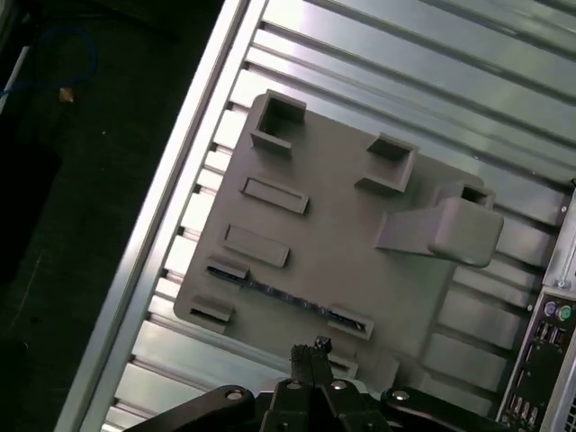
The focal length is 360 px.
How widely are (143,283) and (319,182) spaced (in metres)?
0.176

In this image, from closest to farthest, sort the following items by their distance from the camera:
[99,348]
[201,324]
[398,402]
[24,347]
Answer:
[398,402], [201,324], [99,348], [24,347]

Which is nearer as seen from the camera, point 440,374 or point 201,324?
point 201,324

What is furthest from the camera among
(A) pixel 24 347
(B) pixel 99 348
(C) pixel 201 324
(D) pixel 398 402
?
(A) pixel 24 347

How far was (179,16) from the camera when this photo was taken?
3.747 ft

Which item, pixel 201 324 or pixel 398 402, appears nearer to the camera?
pixel 398 402

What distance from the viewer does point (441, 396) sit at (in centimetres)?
31.3

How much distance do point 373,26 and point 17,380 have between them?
1357mm

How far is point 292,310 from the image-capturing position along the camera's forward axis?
305mm

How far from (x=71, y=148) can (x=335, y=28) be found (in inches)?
42.67

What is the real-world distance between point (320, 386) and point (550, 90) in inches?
13.99

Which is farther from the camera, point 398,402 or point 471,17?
point 471,17

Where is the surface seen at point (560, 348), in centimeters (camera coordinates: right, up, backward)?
(20.7, -9.7, -26.7)

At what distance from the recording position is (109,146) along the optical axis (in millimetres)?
1122

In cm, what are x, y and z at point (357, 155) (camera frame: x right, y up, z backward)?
(6.2, 5.7, -31.0)

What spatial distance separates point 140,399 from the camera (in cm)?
30.6

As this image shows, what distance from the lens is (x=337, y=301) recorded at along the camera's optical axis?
1.002 feet

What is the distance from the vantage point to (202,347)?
1.010ft

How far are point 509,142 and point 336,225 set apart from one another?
0.177 meters

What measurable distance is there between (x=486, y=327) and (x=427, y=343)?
5.7 centimetres

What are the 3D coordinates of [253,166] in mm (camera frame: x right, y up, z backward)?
(-29, 47, -309)

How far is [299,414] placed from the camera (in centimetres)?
9.1

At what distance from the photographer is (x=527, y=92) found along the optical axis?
12.64 inches
